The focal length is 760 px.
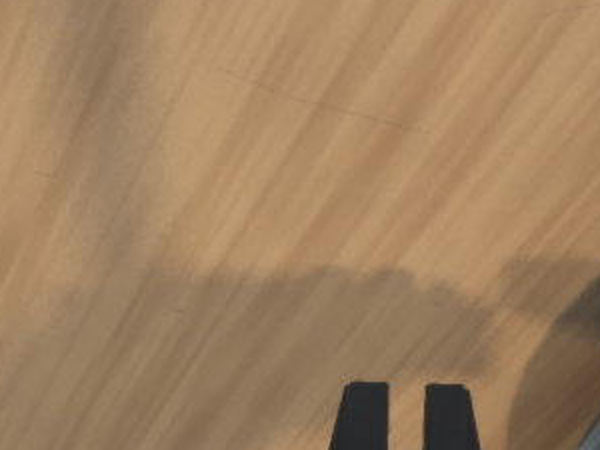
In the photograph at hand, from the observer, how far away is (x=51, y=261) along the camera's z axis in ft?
0.631

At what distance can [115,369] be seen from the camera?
0.682 ft

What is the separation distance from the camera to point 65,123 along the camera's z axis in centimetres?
17.2

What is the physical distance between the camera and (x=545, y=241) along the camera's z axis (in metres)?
0.170

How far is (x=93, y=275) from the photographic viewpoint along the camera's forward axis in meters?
0.193

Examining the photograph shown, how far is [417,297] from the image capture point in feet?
0.600

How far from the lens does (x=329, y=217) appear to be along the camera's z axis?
175mm

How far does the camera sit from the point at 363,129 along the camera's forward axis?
0.162 m

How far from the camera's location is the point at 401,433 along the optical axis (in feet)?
0.680
